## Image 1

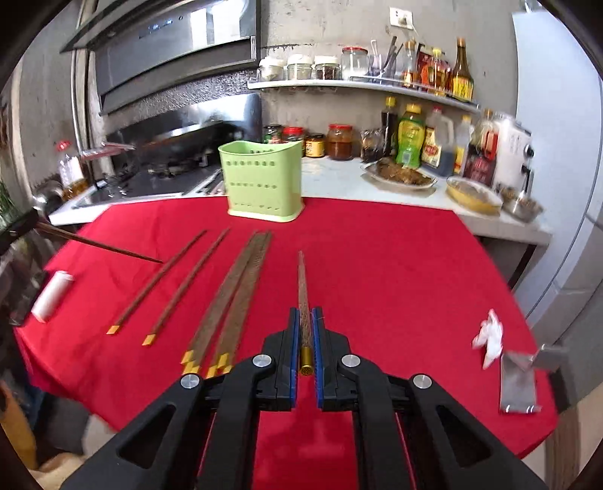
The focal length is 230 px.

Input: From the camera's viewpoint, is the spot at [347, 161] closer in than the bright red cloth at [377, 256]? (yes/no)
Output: no
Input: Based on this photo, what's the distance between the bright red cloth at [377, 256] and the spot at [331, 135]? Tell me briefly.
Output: roughly 22.9 in
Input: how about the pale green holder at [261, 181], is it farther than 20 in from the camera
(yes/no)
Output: no
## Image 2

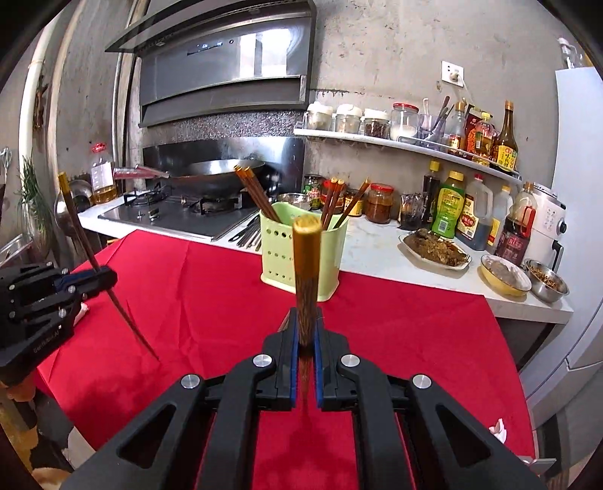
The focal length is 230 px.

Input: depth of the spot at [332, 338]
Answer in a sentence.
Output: That's 3.5 in.
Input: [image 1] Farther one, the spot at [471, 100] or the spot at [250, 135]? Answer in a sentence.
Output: The spot at [250, 135] is the more distant one.
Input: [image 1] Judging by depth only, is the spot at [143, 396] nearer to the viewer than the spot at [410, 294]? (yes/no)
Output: yes
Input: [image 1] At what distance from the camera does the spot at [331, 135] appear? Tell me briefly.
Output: 28.8 in.
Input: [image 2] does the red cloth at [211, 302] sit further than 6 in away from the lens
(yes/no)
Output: yes
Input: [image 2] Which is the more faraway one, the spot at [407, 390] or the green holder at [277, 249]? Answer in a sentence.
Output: It's the green holder at [277, 249].
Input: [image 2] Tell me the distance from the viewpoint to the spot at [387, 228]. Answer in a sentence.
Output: It's 29.7 in away.
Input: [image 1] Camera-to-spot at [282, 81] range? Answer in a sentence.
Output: It's 22.7 in away.
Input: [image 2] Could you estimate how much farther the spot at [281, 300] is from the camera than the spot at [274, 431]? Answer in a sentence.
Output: My estimate is 7.8 in.
